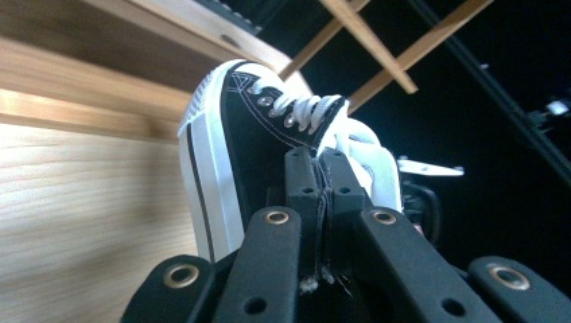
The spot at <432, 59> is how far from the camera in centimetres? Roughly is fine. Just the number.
118
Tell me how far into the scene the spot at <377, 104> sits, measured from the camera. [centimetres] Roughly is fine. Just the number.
130
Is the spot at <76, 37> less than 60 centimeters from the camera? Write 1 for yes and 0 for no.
1
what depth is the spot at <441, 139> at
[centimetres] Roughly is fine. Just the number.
115
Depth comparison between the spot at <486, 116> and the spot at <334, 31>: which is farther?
spot at <486, 116>
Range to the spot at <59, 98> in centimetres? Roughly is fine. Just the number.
22
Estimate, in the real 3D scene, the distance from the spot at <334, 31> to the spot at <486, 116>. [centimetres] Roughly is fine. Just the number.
86
